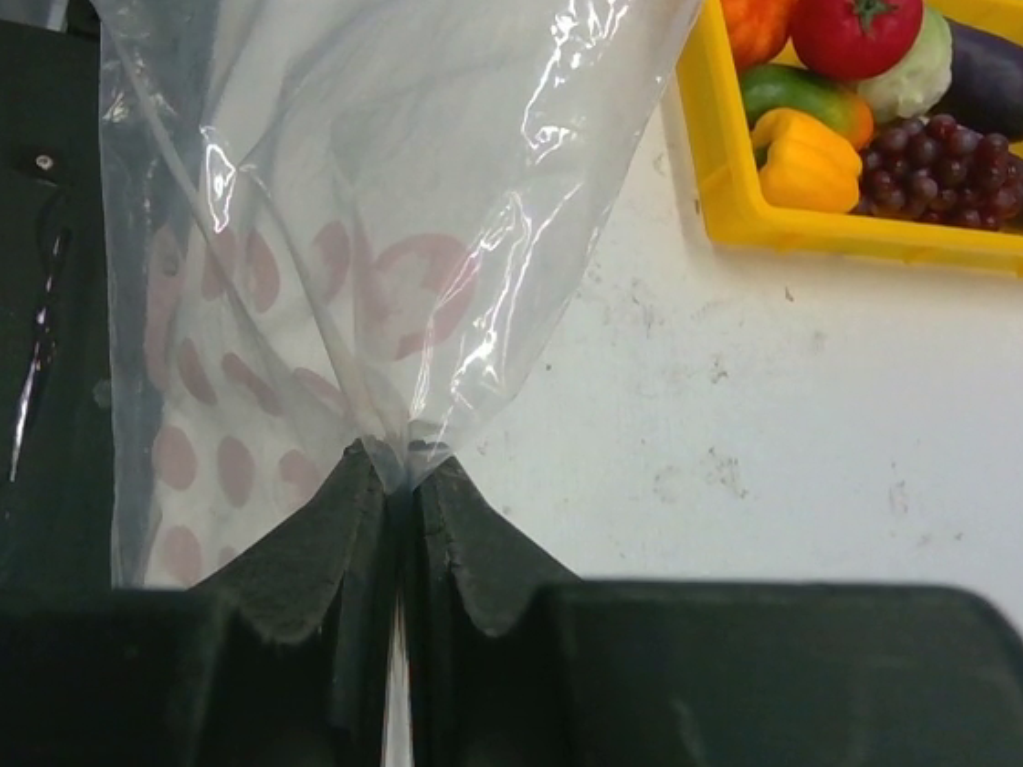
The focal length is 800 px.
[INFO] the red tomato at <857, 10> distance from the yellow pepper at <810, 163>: 11.0 cm
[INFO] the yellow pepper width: 7.4 cm
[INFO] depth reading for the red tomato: 52.5 cm
